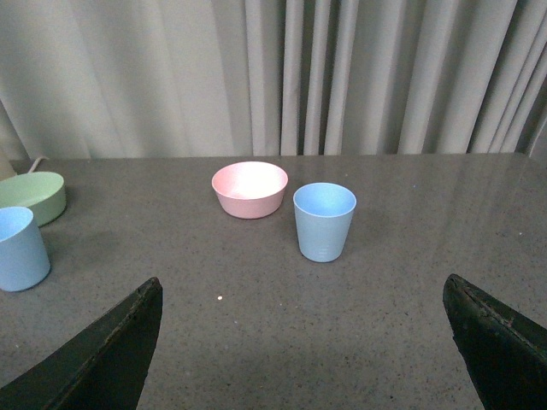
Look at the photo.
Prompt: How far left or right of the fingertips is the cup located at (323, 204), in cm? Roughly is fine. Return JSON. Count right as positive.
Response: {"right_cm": 6}

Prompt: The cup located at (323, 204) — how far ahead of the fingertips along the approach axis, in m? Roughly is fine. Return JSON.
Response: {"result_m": 0.32}

